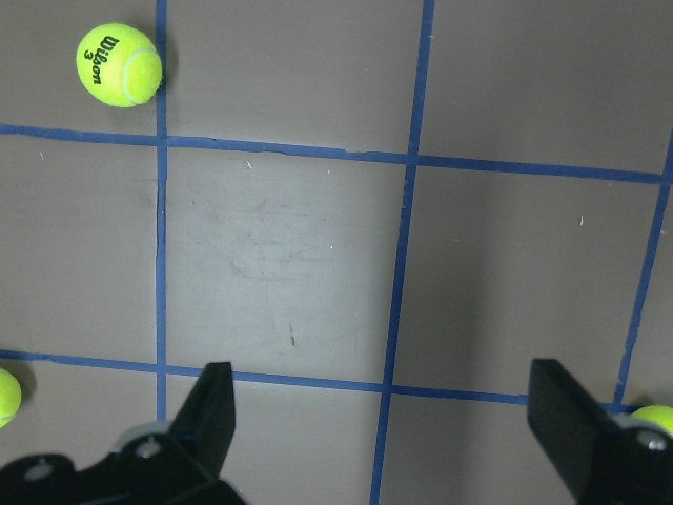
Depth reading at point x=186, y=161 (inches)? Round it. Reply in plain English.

It's 19 inches away.

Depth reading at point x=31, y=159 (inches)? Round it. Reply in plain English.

It's 19 inches away.

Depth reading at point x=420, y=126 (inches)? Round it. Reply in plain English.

It's 18 inches away.

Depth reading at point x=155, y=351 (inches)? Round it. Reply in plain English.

It's 20 inches away.

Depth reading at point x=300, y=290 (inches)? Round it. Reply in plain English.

It's 20 inches away.

